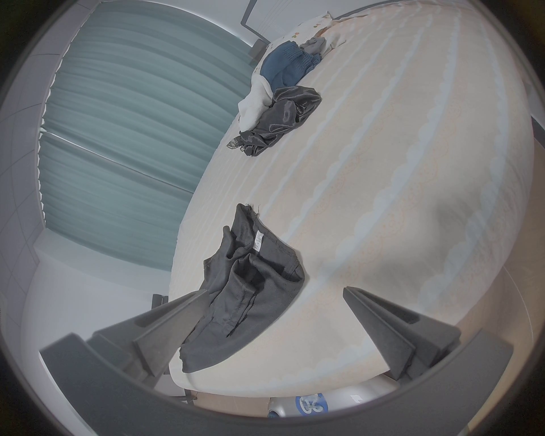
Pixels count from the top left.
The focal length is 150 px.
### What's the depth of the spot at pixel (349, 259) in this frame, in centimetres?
12.4 centimetres

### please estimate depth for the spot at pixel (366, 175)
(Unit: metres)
0.133 metres

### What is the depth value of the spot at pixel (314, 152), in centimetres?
20.8 centimetres

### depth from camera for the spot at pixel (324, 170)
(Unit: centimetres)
18.2 centimetres

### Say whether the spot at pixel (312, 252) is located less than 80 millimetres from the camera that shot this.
nope

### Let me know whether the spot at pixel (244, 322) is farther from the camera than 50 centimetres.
nope

